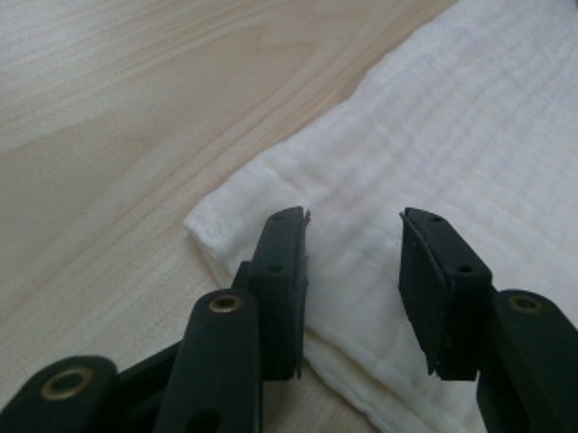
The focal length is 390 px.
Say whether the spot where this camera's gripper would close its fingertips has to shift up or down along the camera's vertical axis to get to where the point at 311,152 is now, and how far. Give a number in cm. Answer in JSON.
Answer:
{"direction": "up", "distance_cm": 2.7}

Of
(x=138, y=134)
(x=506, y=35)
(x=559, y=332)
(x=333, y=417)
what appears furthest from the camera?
(x=506, y=35)

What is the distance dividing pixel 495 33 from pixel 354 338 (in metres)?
0.177

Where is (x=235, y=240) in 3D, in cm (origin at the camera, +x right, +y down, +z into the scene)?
(-1.3, 0.6, 9.8)

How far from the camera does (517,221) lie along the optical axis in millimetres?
121

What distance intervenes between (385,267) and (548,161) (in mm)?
99

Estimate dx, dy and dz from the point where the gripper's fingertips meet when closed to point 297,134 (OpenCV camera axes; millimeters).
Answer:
(-15, -36, 25)

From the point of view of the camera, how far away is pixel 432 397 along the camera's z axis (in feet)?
0.275

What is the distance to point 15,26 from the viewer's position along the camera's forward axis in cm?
14.7

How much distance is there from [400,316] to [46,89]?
5.23 inches

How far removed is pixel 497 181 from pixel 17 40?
176 millimetres

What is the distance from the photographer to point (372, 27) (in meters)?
0.179

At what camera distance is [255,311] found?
6.5 cm

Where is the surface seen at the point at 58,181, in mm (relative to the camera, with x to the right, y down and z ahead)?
(-67, -10, 119)

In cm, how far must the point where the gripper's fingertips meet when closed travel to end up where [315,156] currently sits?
2.8

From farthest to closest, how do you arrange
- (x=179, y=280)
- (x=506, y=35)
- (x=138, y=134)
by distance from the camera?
(x=506, y=35)
(x=138, y=134)
(x=179, y=280)

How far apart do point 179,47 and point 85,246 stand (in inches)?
3.39

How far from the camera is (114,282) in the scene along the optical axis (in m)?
0.107

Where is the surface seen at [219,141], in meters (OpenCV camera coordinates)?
(-0.023, -0.025, 0.134)

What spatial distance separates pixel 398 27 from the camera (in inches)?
7.18

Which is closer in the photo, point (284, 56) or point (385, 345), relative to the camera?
point (385, 345)

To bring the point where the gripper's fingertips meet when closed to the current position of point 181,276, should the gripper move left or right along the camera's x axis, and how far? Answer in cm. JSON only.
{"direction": "left", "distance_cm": 4.7}

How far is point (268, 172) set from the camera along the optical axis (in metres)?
0.109

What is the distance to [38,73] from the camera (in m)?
0.138

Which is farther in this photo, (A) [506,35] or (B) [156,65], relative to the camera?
(A) [506,35]

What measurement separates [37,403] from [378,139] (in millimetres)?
112

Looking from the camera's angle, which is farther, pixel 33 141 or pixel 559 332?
pixel 33 141
